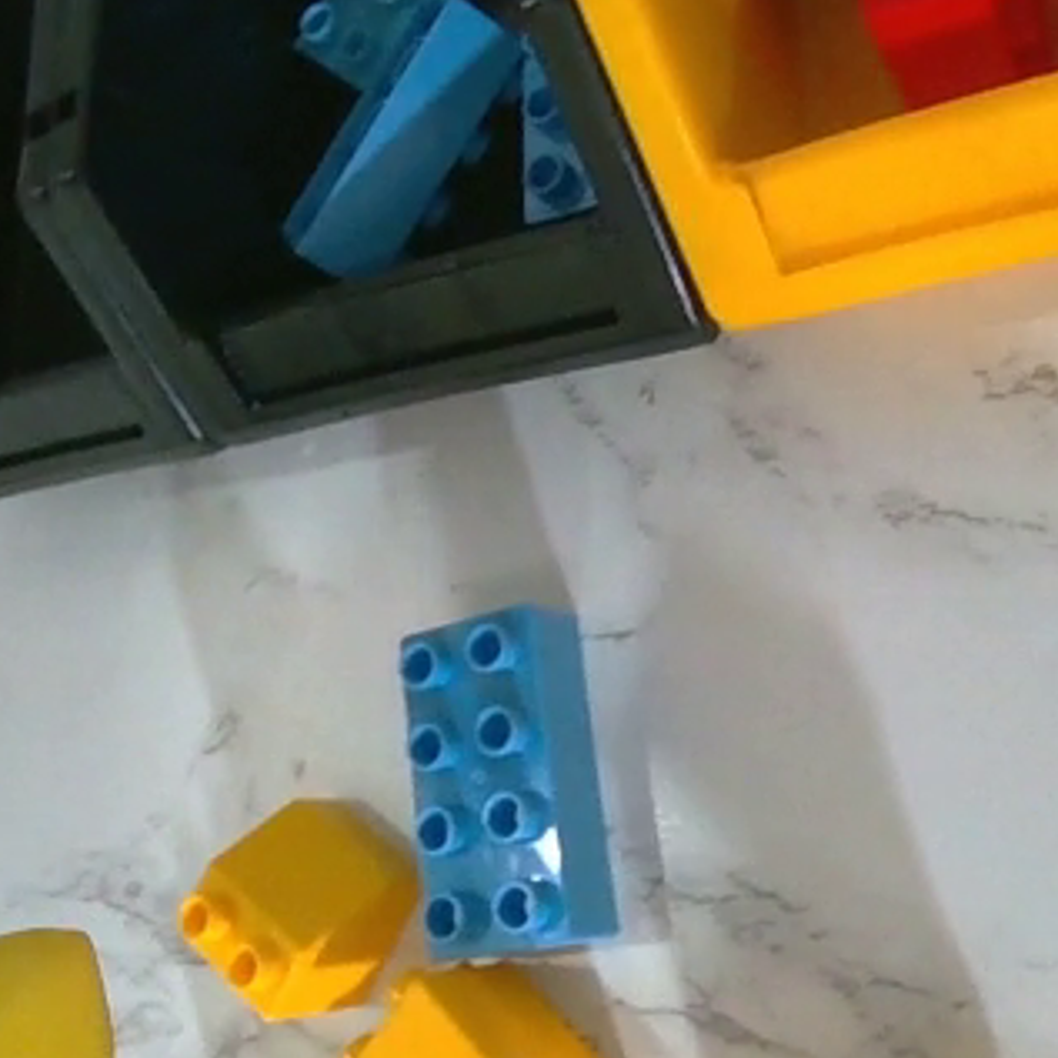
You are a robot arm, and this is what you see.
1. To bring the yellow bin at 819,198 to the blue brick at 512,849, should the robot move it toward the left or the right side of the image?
left
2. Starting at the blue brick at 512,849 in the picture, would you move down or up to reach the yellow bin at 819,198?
up
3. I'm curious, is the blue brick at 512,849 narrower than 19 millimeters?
no
